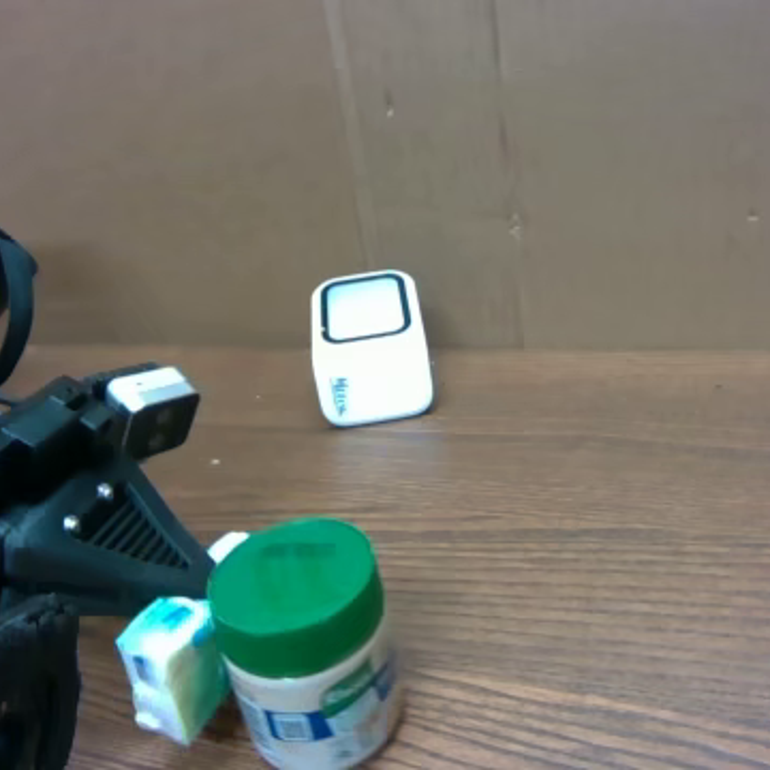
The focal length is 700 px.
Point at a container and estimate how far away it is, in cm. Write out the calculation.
Position in the image: (296, 589)
Edge pixels: (227, 663), (389, 630)
Span in the image = √((389 - 227)² + (663 - 630)²) = 165 px
Physical span ≈ 6.0 cm
Distance from the camera = focal length × physical span / span in the image = 700 × 6.0 / 165 = 25.5 cm
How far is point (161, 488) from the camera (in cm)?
50.4
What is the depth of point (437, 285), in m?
0.658
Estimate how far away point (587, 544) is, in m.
0.391
